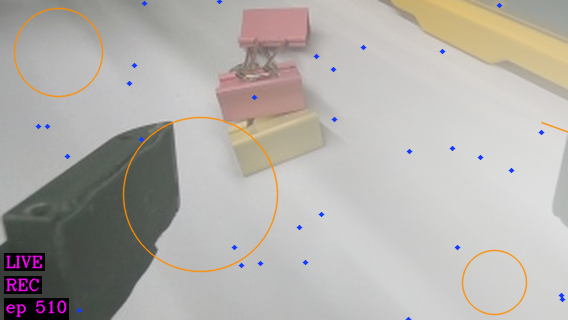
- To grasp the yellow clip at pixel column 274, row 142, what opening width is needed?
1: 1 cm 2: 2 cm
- 2
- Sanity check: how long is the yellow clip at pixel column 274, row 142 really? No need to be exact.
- 4 cm.
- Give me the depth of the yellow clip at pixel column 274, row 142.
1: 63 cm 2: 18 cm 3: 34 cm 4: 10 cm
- 2
